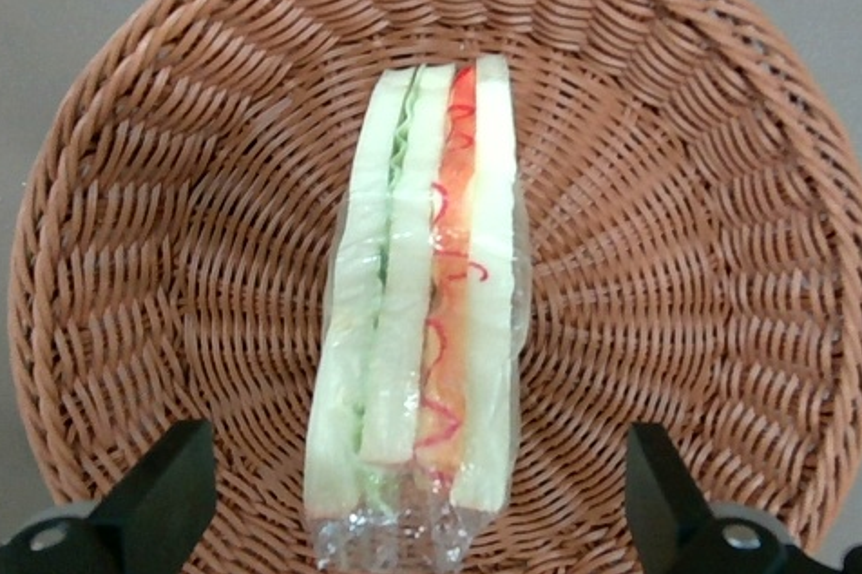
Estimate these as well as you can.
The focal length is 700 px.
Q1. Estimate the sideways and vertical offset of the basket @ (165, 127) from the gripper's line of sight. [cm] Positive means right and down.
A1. -10, -7

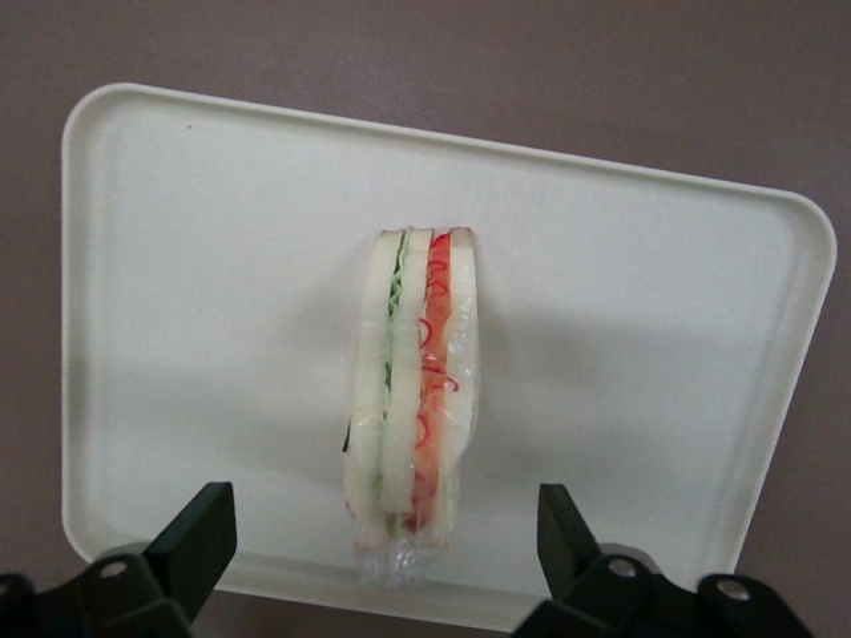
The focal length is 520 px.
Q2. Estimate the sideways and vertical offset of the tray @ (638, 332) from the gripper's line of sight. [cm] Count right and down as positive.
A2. 12, -3

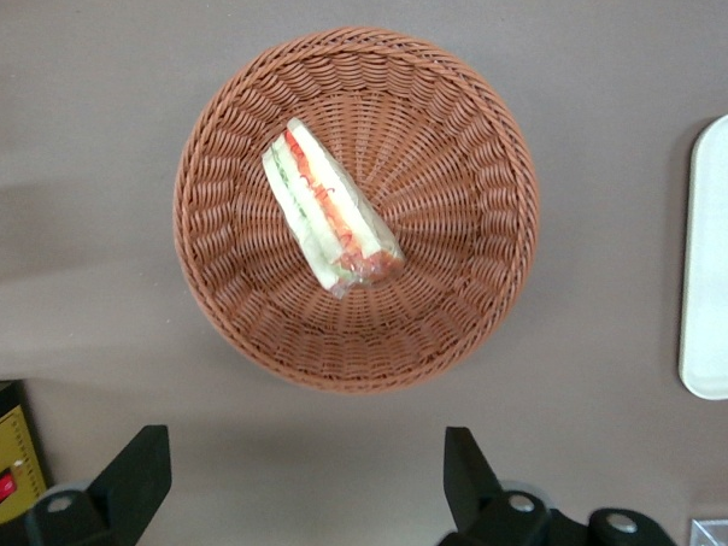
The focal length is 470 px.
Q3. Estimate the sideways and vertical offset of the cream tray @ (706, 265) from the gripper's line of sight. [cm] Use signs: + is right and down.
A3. 34, -2

